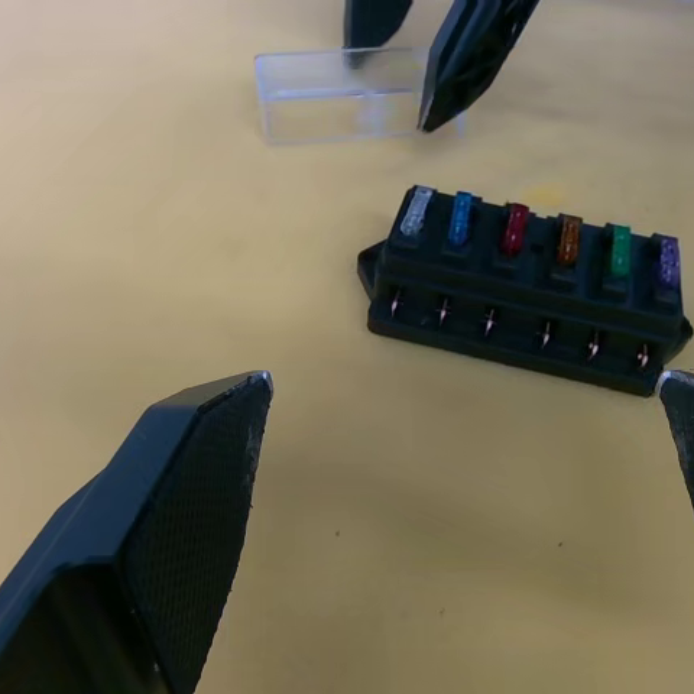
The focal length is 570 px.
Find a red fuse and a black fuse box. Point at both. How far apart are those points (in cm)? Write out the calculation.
Red fuse: pixel (513, 237), depth ≈ 16.5 cm
Black fuse box: pixel (590, 318), depth ≈ 16.3 cm
Gap across the image ≈ 3.2 cm
Depth gap = 16.5 − 16.3 = 0.2 cm
Distance = √(gap across the image² + depth gap²) = √(3.2² + 0.2²) = 3.2 cm
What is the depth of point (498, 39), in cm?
19.9
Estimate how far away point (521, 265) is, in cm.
16.5
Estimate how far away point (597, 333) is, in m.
0.164
